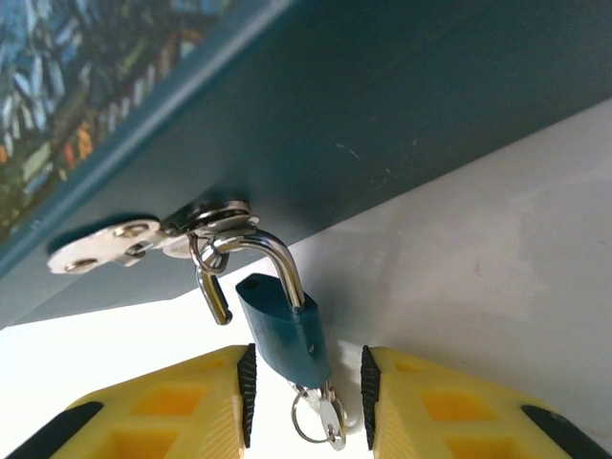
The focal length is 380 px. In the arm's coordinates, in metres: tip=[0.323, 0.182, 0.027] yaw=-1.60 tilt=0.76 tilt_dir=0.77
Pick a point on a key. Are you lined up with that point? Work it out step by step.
Key: at (332, 418)
Spot straight below the gripper: (309, 363)
Error right in the picture ~ 0.001 m
Error up in the picture ~ -0.017 m
Picture right, in the arm's axes = (cos(yaw), sin(yaw)) = (cos(-1.60), sin(-1.60)) = (-0.029, -1.000)
Picture up, in the arm's axes = (-sin(yaw), cos(yaw)) = (1.000, -0.029)
Move = error right * picture right + error up * picture up = 0.001 * (-0.029, -1.000) + (-0.017) * (1.000, -0.029) = (-0.017, -0.001) m
Target = tip + move = (0.323, 0.182) + (-0.017, -0.001) = (0.306, 0.181) m
Length of the move = sqrt((-0.017)**2 + (-0.001)**2) = 0.017 m
Lined up (within 0.02 m)? 0.017 < 0.02, so yes
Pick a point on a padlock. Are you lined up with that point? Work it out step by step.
Padlock: at (285, 330)
Spot straight below the gripper: (309, 363)
Error right in the picture ~ -0.001 m
Error up in the picture ~ 0.010 m
Picture right, in the arm's axes = (cos(yaw), sin(yaw)) = (cos(-1.60), sin(-1.60)) = (-0.029, -1.000)
Picture up, in the arm's axes = (-sin(yaw), cos(yaw)) = (1.000, -0.029)
Move = error right * picture right + error up * picture up = -0.001 * (-0.029, -1.000) + 0.010 * (1.000, -0.029) = (0.010, 0.001) m
Target = tip + move = (0.323, 0.182) + (0.010, 0.001) = (0.333, 0.183) m
Length of the move = sqrt(0.010**2 + 0.001**2) = 0.010 m
Lined up (within 0.02 m)? 0.010 < 0.02, so yes
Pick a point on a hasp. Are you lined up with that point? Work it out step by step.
Hasp: at (115, 241)
Spot straight below the gripper: (309, 363)
Error right in the picture ~ -0.005 m
Error up in the picture ~ 0.031 m
Picture right, in the arm's axes = (cos(yaw), sin(yaw)) = (cos(-1.60), sin(-1.60)) = (-0.029, -1.000)
Picture up, in the arm's axes = (-sin(yaw), cos(yaw)) = (1.000, -0.029)
Move = error right * picture right + error up * picture up = -0.005 * (-0.029, -1.000) + 0.031 * (1.000, -0.029) = (0.031, 0.004) m
Target = tip + move = (0.323, 0.182) + (0.031, 0.004) = (0.354, 0.186) m
Length of the move = sqrt(0.031**2 + 0.004**2) = 0.031 m
Lined up (within 0.02 m)? 0.031 >= 0.02, so no
